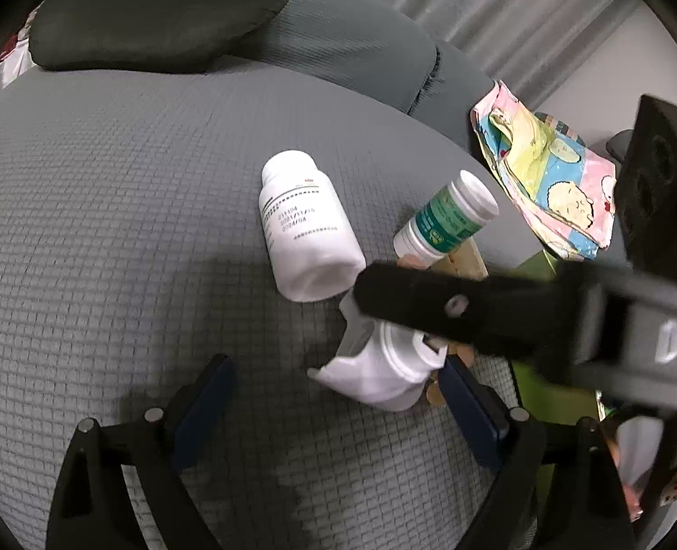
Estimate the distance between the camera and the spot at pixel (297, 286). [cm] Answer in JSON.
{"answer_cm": 12.9}

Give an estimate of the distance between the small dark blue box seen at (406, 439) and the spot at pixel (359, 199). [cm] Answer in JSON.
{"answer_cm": null}

